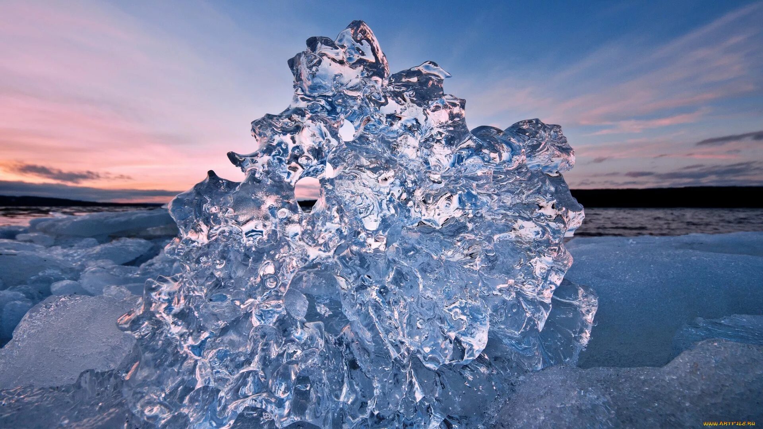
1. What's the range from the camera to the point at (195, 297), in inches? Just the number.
18.6
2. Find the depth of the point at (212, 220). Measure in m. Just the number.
0.497
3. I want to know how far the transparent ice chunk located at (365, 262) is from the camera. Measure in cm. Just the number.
48.6
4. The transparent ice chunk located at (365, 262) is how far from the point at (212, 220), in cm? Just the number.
18.6
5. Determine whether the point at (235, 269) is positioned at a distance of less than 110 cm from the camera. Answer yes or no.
yes
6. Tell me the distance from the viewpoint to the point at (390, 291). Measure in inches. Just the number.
18.6
